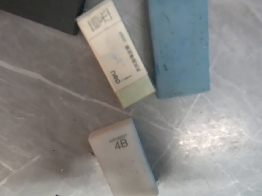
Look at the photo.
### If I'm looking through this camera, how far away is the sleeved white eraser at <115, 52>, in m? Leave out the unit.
0.080

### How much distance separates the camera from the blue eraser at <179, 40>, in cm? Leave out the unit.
8.0

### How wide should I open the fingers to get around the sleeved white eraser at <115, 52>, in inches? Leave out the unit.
0.7

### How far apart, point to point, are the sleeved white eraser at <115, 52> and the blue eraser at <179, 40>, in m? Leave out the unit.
0.028

